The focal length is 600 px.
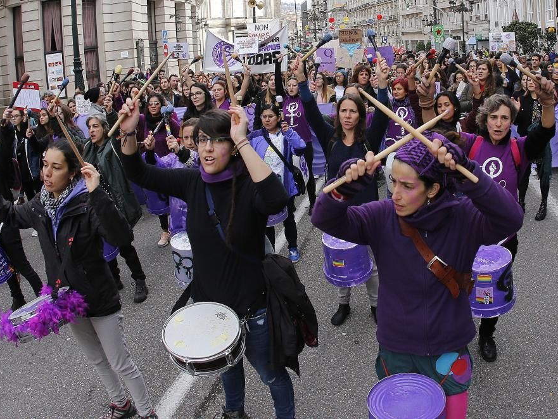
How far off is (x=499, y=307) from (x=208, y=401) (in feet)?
6.64

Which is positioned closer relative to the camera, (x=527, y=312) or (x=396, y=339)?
(x=396, y=339)

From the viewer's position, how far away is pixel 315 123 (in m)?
5.29

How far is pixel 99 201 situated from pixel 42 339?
2.49 metres

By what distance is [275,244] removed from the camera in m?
7.27

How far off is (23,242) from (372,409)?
23.0 ft

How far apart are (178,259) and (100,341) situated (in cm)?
117

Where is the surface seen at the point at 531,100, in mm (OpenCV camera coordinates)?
(3622, -1562, 8705)

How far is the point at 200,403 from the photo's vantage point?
403 cm

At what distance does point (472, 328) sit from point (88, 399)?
2.73 meters

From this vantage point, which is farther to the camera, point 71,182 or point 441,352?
point 71,182

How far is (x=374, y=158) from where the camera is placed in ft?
8.16

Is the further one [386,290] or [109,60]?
[109,60]

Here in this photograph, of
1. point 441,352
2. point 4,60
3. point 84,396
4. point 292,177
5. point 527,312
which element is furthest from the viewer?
point 4,60

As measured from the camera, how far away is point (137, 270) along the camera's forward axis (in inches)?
236

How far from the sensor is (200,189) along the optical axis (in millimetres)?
3200

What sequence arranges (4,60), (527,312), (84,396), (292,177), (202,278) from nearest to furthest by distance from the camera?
1. (202,278)
2. (84,396)
3. (527,312)
4. (292,177)
5. (4,60)

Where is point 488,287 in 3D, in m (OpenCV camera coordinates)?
(1.34, 0.50, 3.89)

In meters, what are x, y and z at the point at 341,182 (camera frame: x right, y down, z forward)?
(0.26, -0.11, 2.54)

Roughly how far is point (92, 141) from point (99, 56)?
79.0 feet

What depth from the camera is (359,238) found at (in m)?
2.82

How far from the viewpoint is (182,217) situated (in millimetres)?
5649

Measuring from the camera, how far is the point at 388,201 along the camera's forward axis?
2.92 metres
